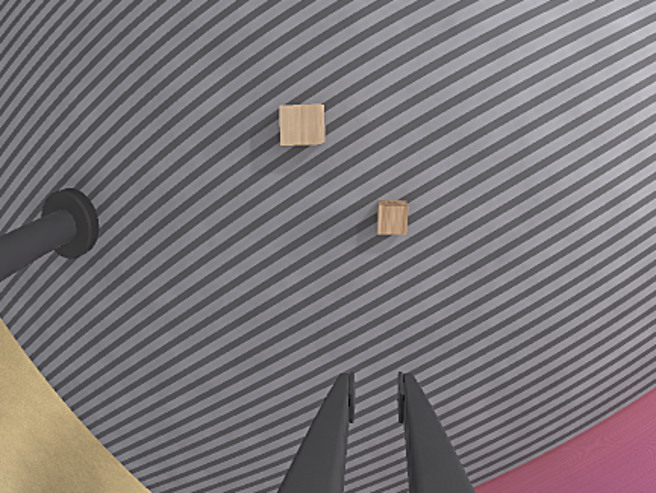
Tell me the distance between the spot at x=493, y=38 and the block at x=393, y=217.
22 cm.
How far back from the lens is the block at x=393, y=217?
44 cm.
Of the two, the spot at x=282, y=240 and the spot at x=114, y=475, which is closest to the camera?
The spot at x=282, y=240.
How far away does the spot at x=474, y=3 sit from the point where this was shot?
39 cm.
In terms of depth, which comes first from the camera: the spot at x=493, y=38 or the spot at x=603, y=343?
The spot at x=493, y=38.
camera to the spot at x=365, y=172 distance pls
46 cm.
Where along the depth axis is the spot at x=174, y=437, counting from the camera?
60 cm.
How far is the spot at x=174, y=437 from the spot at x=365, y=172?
49 cm.
